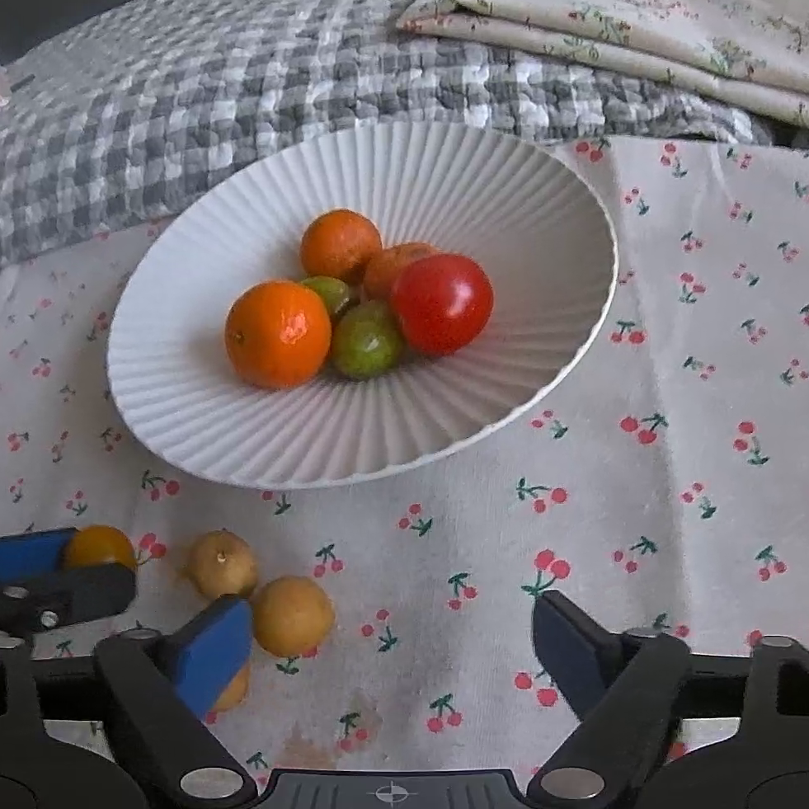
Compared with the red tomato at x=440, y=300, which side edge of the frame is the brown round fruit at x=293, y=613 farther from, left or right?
Right
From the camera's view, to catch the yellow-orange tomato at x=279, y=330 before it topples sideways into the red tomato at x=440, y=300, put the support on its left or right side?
Right
